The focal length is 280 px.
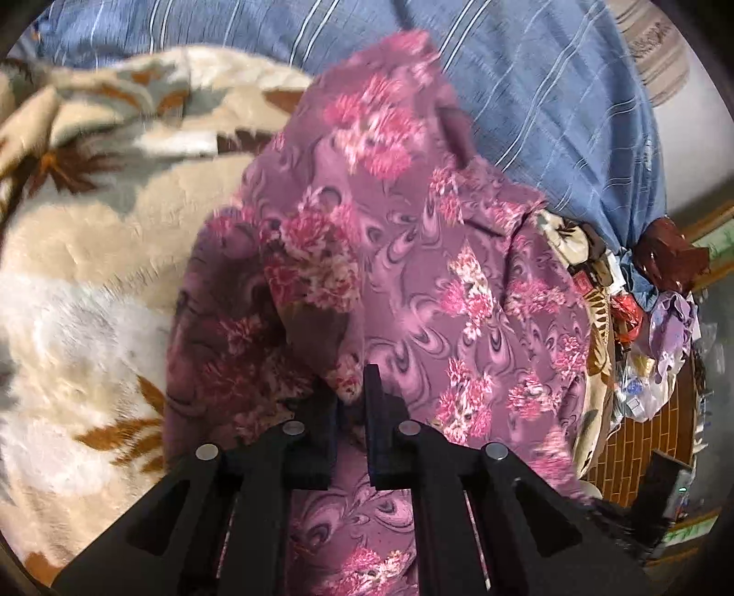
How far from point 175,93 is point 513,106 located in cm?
34.3

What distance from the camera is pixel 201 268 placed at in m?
0.098

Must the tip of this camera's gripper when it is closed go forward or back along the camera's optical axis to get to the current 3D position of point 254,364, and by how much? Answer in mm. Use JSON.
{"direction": "back", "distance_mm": 28}

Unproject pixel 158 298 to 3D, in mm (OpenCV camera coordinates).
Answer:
(-94, -2, 110)

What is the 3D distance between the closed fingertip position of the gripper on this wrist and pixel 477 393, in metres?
0.087

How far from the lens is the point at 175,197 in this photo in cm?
12.5

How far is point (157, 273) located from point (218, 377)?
0.063 m

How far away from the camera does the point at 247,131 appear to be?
0.519 ft

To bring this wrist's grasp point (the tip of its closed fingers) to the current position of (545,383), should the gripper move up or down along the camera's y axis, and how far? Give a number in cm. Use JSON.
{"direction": "down", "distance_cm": 4.5}

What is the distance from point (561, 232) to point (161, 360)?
1.793ft

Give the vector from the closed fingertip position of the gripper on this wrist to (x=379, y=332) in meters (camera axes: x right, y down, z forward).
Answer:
(0.011, -0.021, 0.003)

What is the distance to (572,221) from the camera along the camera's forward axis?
1.279ft

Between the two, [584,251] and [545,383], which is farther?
[584,251]

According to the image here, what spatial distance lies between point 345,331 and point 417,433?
0.047 meters

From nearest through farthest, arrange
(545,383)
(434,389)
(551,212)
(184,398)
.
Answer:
(184,398), (434,389), (545,383), (551,212)

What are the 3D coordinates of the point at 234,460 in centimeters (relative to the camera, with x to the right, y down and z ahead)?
(-3.4, 4.4, 6.3)

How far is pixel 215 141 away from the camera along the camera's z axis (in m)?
0.145

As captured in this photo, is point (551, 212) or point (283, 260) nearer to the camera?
point (283, 260)

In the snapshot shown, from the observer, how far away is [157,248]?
0.376 ft

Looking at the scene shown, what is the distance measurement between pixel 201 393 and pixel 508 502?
10.7cm

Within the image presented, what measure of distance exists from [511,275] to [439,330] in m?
0.158

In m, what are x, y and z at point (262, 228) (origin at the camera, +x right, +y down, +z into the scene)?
(-0.036, -0.029, 0.102)

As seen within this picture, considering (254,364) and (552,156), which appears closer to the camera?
(254,364)

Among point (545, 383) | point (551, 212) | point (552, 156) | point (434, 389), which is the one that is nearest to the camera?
point (434, 389)

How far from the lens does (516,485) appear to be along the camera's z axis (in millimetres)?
51

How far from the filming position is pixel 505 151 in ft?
0.932

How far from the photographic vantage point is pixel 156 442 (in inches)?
3.59
